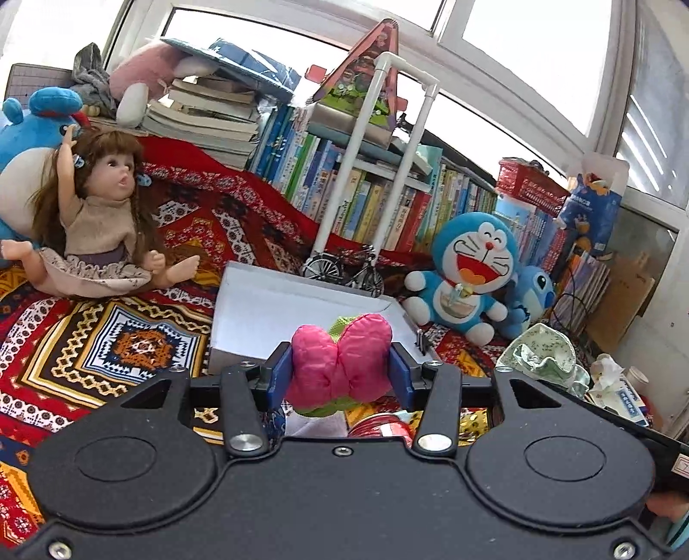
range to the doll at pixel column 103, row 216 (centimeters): 30.0
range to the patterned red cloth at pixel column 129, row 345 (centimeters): 27.4
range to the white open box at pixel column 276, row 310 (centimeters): 45.0
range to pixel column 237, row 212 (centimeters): 49.5
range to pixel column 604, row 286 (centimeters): 76.7
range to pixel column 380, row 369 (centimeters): 13.8
